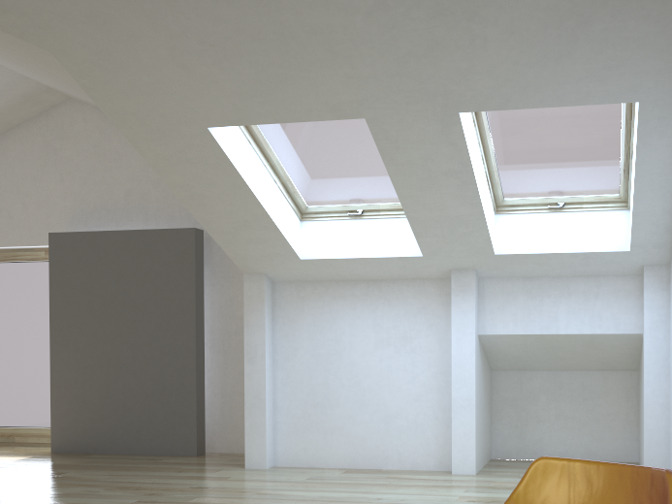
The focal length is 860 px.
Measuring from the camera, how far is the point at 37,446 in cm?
956

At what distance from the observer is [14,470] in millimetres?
7686

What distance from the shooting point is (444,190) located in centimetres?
609

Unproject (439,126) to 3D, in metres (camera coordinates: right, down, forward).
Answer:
(0.65, -0.77, 5.43)

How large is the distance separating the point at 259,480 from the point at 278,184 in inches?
92.8

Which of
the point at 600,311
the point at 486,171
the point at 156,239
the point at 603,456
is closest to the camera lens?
the point at 486,171

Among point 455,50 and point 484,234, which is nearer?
point 455,50

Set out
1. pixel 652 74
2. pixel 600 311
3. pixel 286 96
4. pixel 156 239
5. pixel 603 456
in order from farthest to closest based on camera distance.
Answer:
pixel 156 239, pixel 603 456, pixel 600 311, pixel 286 96, pixel 652 74

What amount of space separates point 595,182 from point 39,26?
387 centimetres

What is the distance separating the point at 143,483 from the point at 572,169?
13.5ft

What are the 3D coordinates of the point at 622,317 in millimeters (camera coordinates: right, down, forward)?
(2340, 523, 6859)

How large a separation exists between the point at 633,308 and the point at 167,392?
179 inches

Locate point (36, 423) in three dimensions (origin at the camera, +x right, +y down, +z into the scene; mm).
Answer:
(-3258, 1879, 9619)

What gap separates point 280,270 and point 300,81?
8.65 ft

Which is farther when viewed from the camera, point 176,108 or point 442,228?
point 442,228

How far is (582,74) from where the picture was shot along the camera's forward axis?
483 centimetres

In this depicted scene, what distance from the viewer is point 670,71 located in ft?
15.4

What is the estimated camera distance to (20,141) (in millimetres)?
9743

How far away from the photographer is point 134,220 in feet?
30.4

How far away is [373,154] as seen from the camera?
6.51 m

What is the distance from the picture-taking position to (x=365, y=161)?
6.60 m

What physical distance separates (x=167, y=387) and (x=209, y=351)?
0.56 metres

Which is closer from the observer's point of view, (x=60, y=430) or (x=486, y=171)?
(x=486, y=171)
